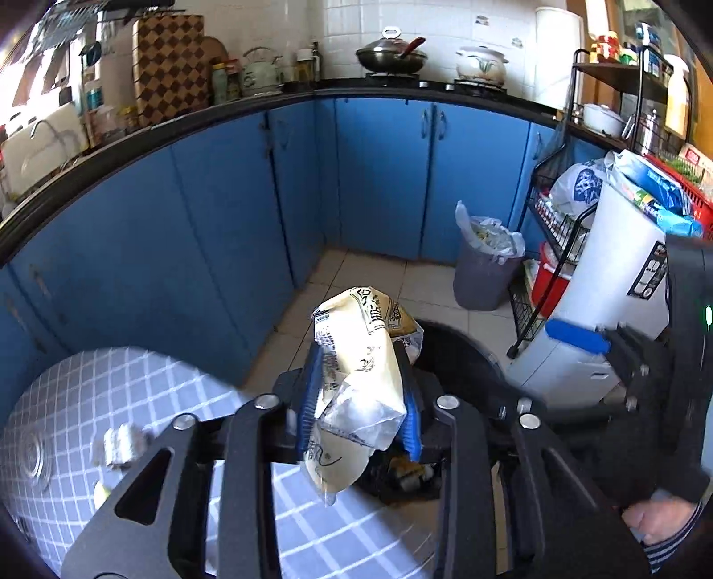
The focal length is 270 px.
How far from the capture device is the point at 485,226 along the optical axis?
979 mm

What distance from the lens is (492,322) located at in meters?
1.02

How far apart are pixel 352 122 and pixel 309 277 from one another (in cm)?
69.5

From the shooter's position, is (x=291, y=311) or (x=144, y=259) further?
(x=291, y=311)

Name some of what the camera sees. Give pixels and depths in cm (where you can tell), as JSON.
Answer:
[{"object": "yellow snack bag", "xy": [357, 370], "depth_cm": 9.4}, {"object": "crumpled paper", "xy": [120, 448]}, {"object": "checked table", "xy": [134, 379], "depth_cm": 18.9}, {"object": "black bin", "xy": [459, 356], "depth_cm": 33.7}, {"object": "clear lid", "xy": [27, 450]}]

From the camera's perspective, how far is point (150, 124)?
23.67 inches

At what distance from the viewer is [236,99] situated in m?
1.02

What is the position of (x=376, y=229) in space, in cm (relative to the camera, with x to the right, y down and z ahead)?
(9.7, -26.0, 123.4)

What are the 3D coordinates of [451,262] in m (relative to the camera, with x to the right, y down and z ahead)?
(0.452, -0.112, 1.245)

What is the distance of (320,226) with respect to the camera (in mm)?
1254

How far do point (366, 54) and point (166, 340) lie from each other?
1.28 metres

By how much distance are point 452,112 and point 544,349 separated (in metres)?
0.85

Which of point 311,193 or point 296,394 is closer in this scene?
point 296,394

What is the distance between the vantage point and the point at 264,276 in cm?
86.1

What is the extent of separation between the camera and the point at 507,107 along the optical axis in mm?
734

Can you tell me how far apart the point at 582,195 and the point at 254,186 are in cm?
88.1

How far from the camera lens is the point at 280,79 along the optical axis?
1.00 metres

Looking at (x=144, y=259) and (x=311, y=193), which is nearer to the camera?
(x=144, y=259)
